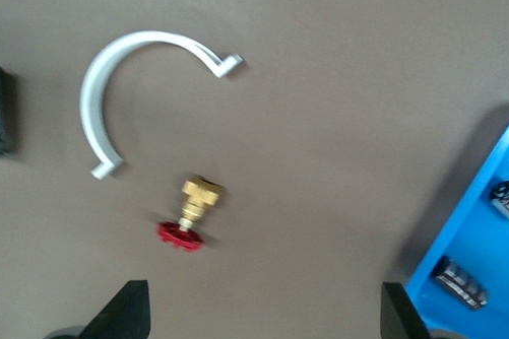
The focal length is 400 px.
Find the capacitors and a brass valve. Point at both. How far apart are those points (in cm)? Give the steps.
Capacitors: at (461, 283), depth: about 41.6 cm
Brass valve: at (193, 211), depth: about 41.5 cm
Gap across the image: about 29.4 cm
Depth gap = 41.6 - 41.5 = 0.1 cm
Distance = sqrt(gap across the image^2 + depth gap^2) = sqrt(29.4^2 + 0.1^2) = 29.4 cm
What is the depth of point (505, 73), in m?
0.395
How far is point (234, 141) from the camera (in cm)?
42.4
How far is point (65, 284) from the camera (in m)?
0.475
